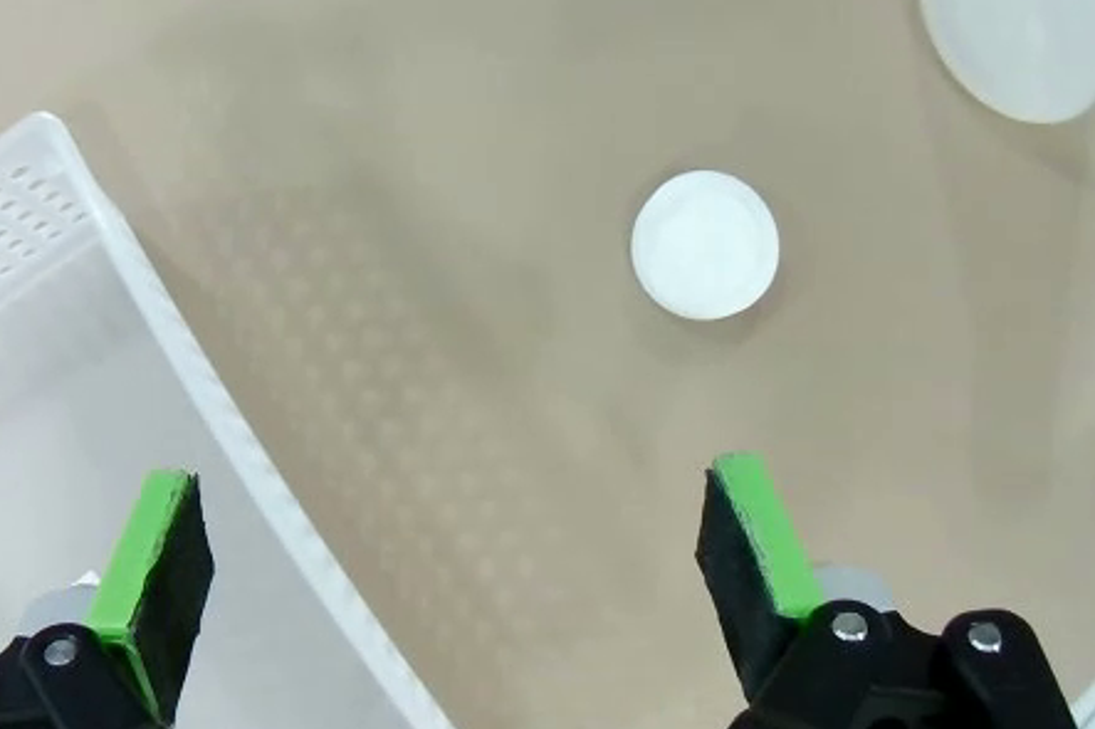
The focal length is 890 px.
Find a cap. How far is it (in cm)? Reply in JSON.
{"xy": [705, 243], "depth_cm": 31.6}
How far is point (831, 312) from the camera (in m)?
0.32
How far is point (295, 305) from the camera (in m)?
0.32
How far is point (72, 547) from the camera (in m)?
0.30
